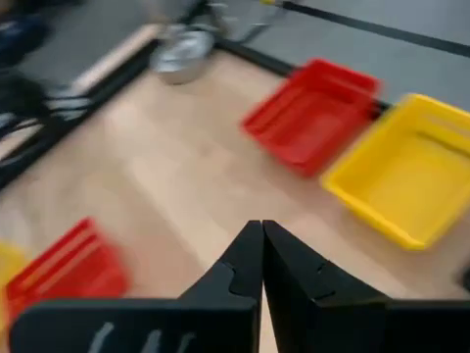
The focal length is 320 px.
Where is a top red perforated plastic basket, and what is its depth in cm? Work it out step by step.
Location: (305, 123)
Opposite edges: (274, 154), (356, 72)
Apparent size = √((356 − 274)² + (154 − 72)²) = 116 px
Physical size ≈ 15.1 cm
Depth = focal length × physical size / apparent size = 320 × 15.1 / 116 = 41.7 cm
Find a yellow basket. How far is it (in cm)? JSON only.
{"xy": [434, 153], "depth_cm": 36.2}
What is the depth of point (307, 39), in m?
1.898
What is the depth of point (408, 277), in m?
0.318
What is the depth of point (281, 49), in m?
1.928
